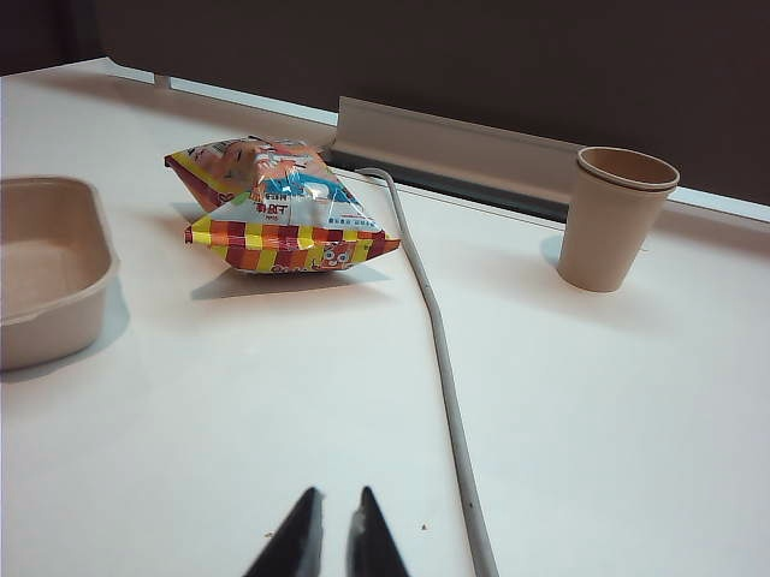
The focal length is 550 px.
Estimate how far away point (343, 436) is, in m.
0.29
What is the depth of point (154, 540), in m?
0.23
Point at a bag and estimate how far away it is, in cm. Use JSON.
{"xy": [283, 210], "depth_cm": 36.7}
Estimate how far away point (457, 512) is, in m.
0.26
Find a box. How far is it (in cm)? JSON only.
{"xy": [48, 313], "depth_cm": 28.4}
